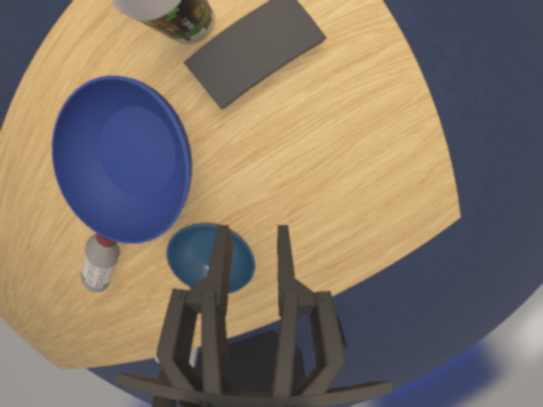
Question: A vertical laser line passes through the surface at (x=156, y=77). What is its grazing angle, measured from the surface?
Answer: 90°

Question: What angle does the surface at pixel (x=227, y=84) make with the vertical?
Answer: 90°

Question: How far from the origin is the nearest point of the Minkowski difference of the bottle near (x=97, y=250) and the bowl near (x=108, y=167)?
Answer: 24 mm

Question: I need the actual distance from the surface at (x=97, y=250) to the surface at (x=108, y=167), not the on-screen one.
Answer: 103 mm

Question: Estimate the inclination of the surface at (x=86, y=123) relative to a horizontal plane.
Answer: 51°

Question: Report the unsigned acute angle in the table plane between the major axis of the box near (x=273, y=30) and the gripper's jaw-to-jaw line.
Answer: 36°

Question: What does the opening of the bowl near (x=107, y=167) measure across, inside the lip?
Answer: 157 mm

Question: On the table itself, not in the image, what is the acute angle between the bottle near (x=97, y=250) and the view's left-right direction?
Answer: 52°

